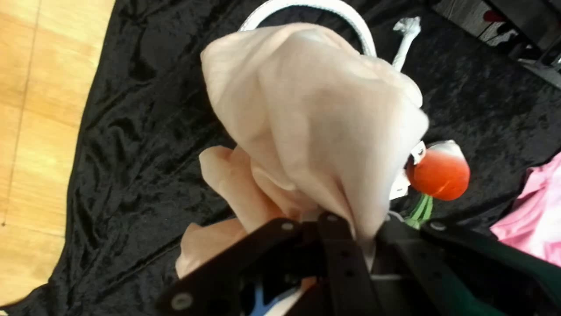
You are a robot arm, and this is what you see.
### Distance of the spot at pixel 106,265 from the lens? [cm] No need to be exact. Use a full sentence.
The spot at pixel 106,265 has a depth from the camera of 45 cm.

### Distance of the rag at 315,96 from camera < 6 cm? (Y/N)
N

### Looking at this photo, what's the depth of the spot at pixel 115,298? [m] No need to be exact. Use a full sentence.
The camera sees the spot at pixel 115,298 at a depth of 0.47 m.

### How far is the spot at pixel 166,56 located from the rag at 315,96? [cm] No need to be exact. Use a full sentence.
The distance of the spot at pixel 166,56 from the rag at 315,96 is about 28 cm.

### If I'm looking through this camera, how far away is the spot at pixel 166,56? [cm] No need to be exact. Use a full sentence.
Seen from the camera, the spot at pixel 166,56 lies at a depth of 36 cm.

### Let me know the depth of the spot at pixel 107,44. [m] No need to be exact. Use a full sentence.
The spot at pixel 107,44 has a depth from the camera of 0.35 m.

